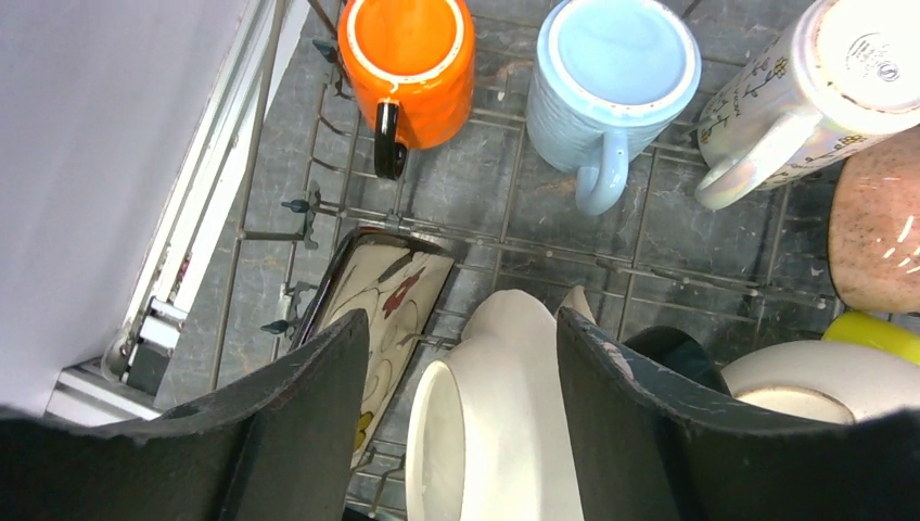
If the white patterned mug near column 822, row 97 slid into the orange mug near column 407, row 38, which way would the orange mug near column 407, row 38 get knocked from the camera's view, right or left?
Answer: left
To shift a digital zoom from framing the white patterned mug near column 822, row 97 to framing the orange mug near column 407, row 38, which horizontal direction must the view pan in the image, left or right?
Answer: left
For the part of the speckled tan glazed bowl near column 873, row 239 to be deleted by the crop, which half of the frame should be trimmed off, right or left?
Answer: right
